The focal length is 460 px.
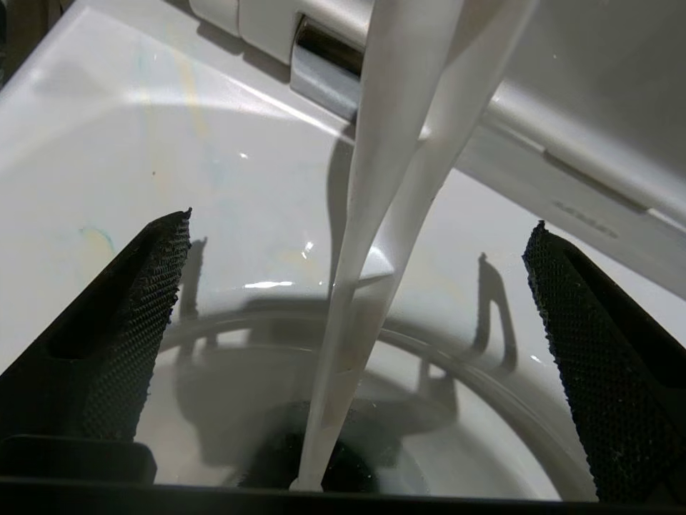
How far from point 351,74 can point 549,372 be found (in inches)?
4.76

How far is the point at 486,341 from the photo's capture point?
16.2 centimetres

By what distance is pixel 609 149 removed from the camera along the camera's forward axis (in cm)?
13.1

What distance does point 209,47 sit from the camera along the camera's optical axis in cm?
16.8

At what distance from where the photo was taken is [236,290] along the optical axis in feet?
0.498

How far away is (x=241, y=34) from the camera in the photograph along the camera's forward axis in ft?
0.516

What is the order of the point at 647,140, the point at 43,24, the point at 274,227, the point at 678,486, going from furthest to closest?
the point at 43,24
the point at 274,227
the point at 647,140
the point at 678,486

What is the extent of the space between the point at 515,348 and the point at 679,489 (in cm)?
9.2

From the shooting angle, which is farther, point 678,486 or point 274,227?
point 274,227

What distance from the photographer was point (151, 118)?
0.159 meters

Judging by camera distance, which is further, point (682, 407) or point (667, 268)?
point (667, 268)

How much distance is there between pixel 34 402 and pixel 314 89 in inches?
5.22

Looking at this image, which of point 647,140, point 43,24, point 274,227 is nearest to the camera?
point 647,140

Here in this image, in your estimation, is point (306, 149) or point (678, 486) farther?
point (306, 149)

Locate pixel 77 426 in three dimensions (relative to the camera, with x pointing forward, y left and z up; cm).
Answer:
(6.3, 3.8, -2.4)

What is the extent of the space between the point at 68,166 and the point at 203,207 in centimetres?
4.8

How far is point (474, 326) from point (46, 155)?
0.520 ft

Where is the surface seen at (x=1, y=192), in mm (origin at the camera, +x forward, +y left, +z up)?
(146, 115, 22)

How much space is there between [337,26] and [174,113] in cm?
6.5

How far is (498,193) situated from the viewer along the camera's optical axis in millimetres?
170

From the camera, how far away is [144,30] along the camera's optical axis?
166 millimetres

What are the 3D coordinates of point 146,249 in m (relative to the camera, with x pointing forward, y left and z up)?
(0.101, 0.044, 0.002)

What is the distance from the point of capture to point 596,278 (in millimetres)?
103
